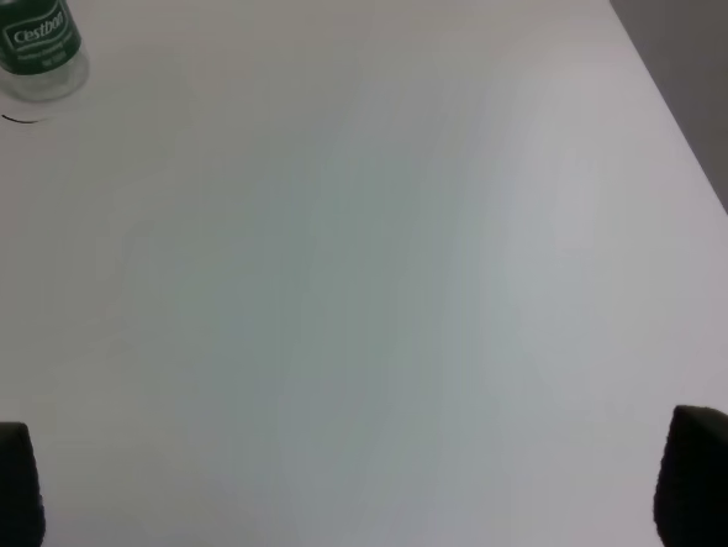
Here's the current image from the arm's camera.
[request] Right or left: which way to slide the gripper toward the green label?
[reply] Left
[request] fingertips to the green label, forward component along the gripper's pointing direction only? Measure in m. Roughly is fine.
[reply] 0.38 m
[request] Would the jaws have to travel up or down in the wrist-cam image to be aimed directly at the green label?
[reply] Up
